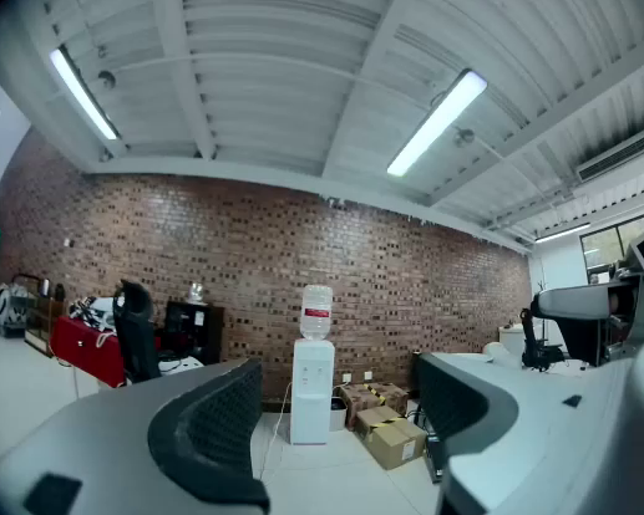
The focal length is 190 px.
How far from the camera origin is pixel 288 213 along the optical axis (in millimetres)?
2097

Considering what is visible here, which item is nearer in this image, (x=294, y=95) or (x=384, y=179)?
(x=294, y=95)

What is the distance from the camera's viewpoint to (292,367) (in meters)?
1.73

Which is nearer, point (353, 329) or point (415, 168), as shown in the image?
point (353, 329)

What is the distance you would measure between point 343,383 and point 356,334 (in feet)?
1.87

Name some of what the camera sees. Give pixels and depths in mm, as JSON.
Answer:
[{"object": "dispenser", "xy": [314, 388], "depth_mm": 1249}]

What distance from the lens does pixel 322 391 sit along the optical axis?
4.093 ft

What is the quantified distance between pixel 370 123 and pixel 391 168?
0.52m

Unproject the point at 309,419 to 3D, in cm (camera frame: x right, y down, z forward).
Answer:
(-12.9, 124.8, 117.3)

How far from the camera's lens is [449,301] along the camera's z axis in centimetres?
229.1

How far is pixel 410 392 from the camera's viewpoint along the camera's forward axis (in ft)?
6.13

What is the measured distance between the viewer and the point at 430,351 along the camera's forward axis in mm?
2058

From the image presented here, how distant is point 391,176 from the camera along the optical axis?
7.775 feet

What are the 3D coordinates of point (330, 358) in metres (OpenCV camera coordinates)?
(0.053, 0.760, 1.297)

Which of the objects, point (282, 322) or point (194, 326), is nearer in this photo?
point (194, 326)

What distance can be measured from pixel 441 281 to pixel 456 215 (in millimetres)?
1300

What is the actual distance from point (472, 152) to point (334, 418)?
316.2 centimetres

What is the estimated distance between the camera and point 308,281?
6.461 feet
